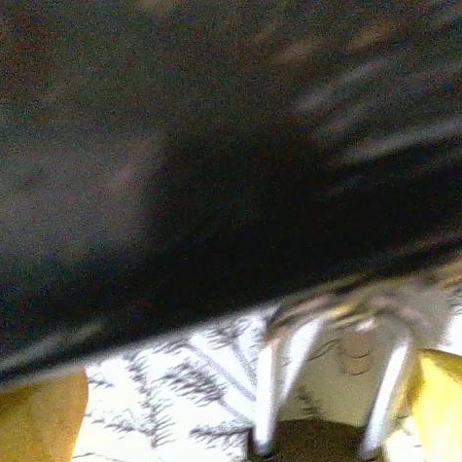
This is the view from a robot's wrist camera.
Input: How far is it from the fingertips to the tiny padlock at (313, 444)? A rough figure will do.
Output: 0.03m.
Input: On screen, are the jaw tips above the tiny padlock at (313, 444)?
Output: Yes.
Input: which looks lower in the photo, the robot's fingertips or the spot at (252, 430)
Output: The spot at (252, 430).
